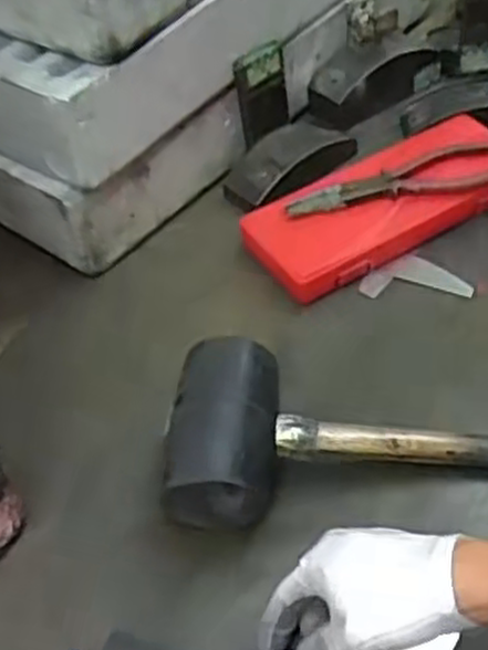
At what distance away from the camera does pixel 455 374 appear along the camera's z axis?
24.61 inches

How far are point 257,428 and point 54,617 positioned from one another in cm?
16.8

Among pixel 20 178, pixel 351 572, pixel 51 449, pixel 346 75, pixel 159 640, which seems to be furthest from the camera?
pixel 346 75

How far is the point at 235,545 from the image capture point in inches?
21.59

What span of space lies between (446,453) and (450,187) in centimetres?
26.5

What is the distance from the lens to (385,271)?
0.699m

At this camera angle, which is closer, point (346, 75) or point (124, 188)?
point (124, 188)

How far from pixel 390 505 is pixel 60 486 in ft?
0.733

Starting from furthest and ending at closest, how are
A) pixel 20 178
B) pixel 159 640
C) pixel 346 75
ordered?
pixel 346 75, pixel 20 178, pixel 159 640

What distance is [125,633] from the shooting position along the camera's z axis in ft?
1.689

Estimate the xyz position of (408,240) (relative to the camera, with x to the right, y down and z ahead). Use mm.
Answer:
(139, -71, 706)

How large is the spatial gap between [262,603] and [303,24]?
1.788ft

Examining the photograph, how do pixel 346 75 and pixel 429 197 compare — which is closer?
pixel 429 197

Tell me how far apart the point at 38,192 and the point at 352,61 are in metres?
0.344

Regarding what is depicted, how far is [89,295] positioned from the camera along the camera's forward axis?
741 mm

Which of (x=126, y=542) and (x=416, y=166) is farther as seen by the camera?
(x=416, y=166)

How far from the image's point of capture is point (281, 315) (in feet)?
2.271

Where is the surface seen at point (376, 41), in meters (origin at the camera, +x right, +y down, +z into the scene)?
(0.131, -0.280, 0.828)

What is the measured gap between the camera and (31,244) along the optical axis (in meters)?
0.779

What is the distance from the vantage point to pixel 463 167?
0.735 meters

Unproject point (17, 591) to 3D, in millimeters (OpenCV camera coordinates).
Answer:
(-140, 166, 542)

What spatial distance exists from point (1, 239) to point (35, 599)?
1.212 feet

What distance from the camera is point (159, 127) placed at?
69.1cm
